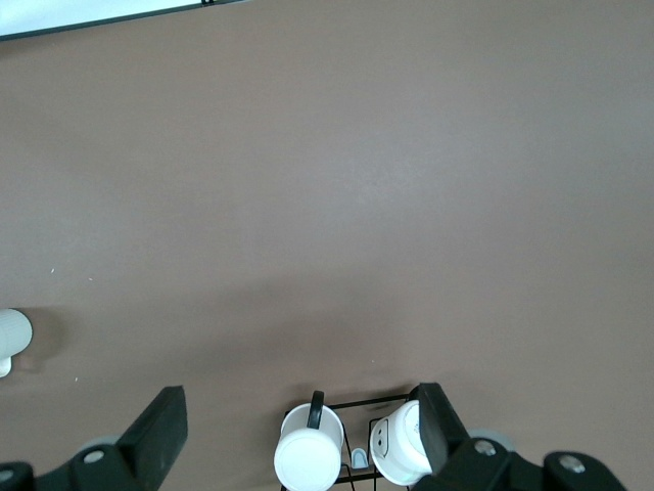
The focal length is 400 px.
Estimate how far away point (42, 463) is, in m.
0.669
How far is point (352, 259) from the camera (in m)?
0.633
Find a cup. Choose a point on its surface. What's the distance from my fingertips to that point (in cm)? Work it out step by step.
Where the fingertips would meet: pixel (303, 391), depth: about 16.4 cm
Cup: pixel (308, 454), depth: about 51.5 cm
Ahead = object depth - fingertip depth = 51.5 - 16.4 = 35.1 cm
Right of the fingertips: about -1.7 cm
Down from the fingertips: about 21.2 cm
Straight-line distance = sqrt(ahead^2 + right^2 + down^2) = sqrt(35.1^2 + (-1.7)^2 + 21.2^2) = 41.0 cm
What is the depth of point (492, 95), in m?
0.608
